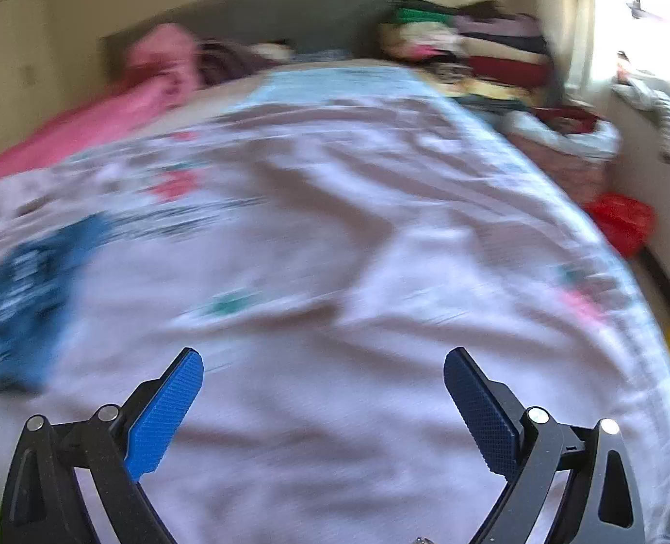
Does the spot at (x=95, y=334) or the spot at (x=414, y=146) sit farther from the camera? The spot at (x=414, y=146).
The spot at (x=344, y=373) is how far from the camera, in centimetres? That's 15.6 cm.
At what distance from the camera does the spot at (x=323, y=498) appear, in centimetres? About 11.1 cm from the camera.
